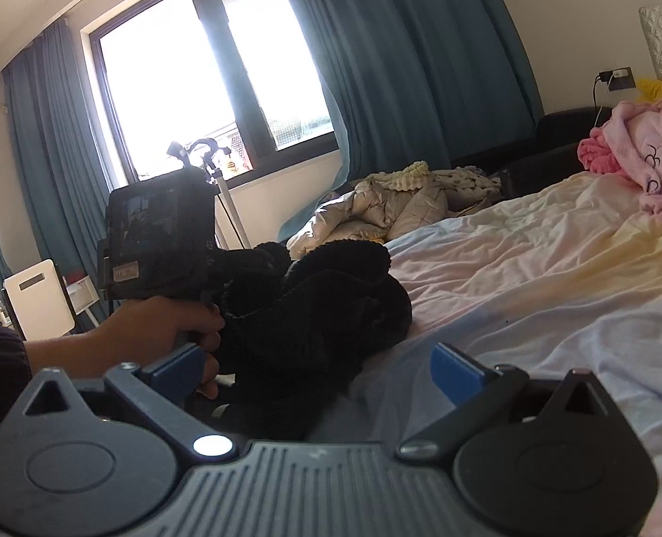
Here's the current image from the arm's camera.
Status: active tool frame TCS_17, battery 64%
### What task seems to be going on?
Someone seems to be handling a black garment at the bed with a hand-held device.

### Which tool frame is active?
The active tool frame is TCS_17.

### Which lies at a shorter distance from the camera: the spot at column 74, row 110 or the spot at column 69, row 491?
The spot at column 69, row 491 is nearer the lens.

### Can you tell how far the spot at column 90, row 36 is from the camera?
About 1.5 metres from the camera.

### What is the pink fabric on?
The pink fabric is on the bed.

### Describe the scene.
This is a bedroom with a bed covered in a pale multicoloured sheet, beside a window with blue curtains. A hand on the left grips a dark device near a bundle of black fabric. A puffy beige jacket and some pink fabric also lie around the bed.

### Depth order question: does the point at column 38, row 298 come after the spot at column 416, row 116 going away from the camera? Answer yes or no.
No.

